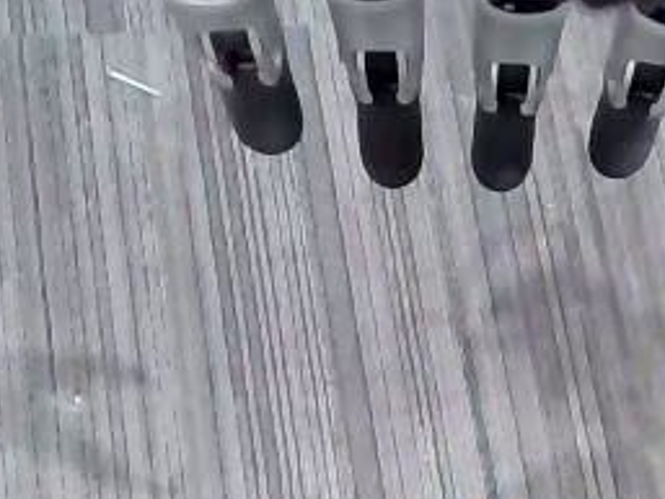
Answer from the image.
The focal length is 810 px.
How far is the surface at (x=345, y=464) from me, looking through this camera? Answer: about 566 mm
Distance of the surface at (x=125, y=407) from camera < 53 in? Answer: yes
